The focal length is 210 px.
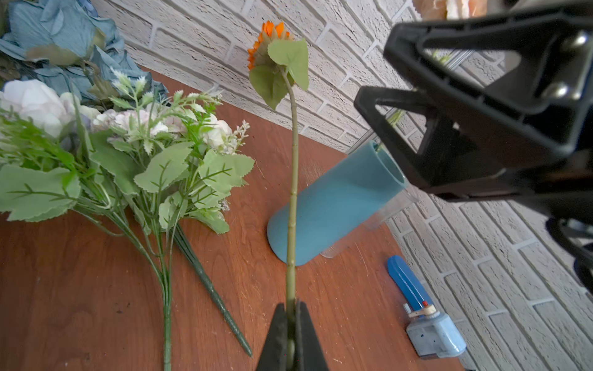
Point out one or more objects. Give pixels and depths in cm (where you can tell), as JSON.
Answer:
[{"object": "orange daisy", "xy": [267, 38]}, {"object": "blue handle", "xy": [409, 283], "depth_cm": 52.7}, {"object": "blue vase", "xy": [334, 205], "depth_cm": 28.0}]

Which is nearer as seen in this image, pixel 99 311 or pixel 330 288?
pixel 99 311

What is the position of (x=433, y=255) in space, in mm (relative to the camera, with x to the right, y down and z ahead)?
(436, 210, 672)

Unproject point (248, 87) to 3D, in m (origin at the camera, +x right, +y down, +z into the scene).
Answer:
(-0.124, -0.232, 0.540)

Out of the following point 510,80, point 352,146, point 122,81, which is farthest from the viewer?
point 352,146

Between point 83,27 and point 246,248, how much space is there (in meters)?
0.294

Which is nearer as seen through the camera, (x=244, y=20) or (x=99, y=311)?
(x=99, y=311)

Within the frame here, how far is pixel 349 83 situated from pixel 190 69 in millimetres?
435

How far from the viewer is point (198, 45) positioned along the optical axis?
1.426 feet

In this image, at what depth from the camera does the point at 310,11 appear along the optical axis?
18.26 inches

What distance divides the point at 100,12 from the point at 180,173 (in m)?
0.366

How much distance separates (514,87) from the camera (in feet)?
0.323

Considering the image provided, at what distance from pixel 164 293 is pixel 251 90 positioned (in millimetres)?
480

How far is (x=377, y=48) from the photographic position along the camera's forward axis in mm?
585

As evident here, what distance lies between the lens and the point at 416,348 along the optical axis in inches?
17.59

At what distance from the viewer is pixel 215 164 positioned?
211mm

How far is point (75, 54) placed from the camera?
0.664ft

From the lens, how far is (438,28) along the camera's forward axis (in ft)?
0.331
